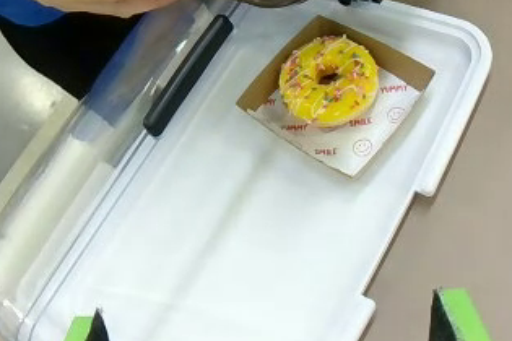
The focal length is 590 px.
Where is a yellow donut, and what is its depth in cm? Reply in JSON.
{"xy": [330, 78], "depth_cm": 54.7}
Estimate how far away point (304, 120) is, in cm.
53.4
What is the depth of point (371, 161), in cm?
51.2
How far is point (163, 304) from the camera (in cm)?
50.5
